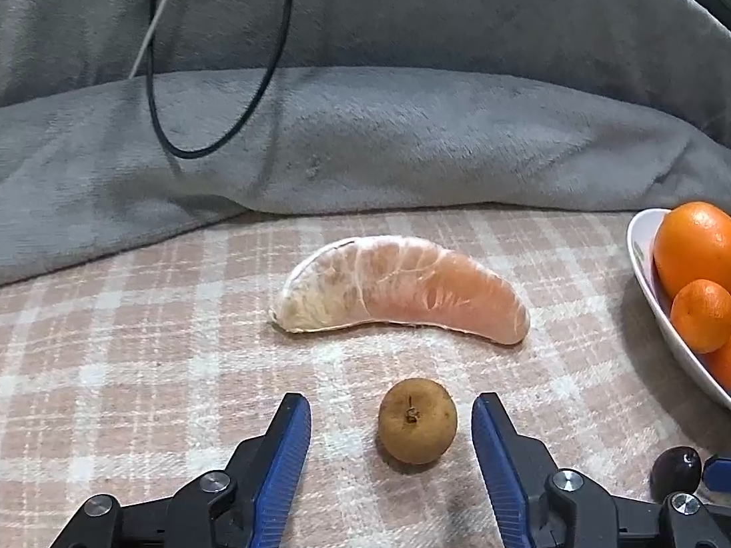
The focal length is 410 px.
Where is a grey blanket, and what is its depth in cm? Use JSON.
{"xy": [333, 148], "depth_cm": 19.4}
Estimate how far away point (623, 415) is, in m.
0.162
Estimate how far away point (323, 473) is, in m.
0.127
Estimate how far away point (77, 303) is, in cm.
14.8
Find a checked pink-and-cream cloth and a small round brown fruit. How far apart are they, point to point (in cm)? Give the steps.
Checked pink-and-cream cloth: pixel (67, 388), depth ≈ 12.2 cm
Small round brown fruit: pixel (418, 421), depth ≈ 12.1 cm
Offset in the image plane ≈ 13.7 cm
Depth offset = 12.2 − 12.1 = 0.1 cm
Straight-line distance = √(offset in the image plane² + depth offset²) = √(13.7² + 0.1²) = 13.7 cm
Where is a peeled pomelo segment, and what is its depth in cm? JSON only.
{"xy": [403, 291], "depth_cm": 17.0}
